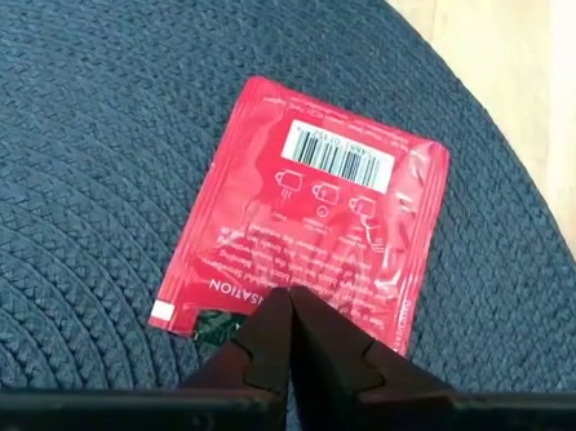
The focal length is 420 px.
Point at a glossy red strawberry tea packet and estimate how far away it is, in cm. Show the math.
Location: (313, 217)
Endpoints: (198, 198), (421, 281)
Size in the image = sqrt((421 - 198)^2 + (281 - 198)^2) = 238 px
Physical size: about 5.7 cm
Distance = focal length * physical size / size in the image = 420 * 5.7 / 238 = 10.1 cm
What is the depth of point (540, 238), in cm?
11.5
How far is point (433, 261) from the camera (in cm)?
10.5
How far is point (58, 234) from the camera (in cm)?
9.3
